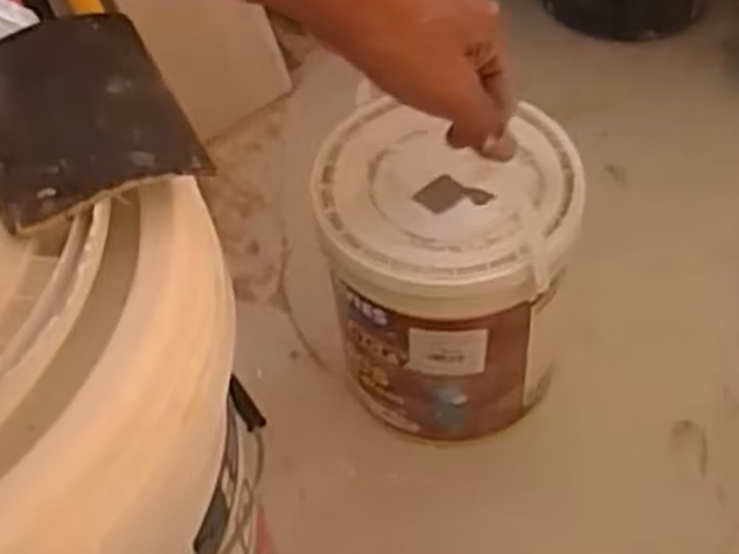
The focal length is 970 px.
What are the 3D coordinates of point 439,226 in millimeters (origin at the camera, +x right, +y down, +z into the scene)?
(44, -31, 597)

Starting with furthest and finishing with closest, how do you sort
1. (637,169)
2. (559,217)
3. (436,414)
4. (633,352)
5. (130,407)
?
(637,169)
(633,352)
(436,414)
(559,217)
(130,407)

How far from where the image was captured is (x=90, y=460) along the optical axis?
323 mm

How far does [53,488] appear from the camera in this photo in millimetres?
315

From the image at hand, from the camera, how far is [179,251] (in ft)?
1.193

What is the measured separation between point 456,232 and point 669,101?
17.06 inches

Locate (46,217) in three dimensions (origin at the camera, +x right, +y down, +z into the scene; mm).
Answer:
(-112, -21, 349)

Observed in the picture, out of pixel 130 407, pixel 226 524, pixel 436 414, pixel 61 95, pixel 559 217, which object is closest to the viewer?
pixel 130 407

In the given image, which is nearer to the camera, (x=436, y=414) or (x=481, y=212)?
(x=481, y=212)

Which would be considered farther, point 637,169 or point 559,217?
point 637,169

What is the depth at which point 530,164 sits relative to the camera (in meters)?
0.611

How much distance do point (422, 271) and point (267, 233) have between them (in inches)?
12.72

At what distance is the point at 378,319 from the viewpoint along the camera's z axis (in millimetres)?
622

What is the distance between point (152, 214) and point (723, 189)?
640 mm

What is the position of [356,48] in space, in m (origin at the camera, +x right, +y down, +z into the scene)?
(-0.006, -0.108, 0.458)

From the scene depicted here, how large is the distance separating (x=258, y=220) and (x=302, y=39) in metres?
0.238

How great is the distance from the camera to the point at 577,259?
2.850 feet

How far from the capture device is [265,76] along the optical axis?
98.9cm

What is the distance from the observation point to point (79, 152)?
1.189 ft

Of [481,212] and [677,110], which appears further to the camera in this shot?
[677,110]

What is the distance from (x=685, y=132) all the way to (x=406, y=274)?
0.452 metres

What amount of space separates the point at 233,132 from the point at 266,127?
32mm

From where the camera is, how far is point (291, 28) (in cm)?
100.8
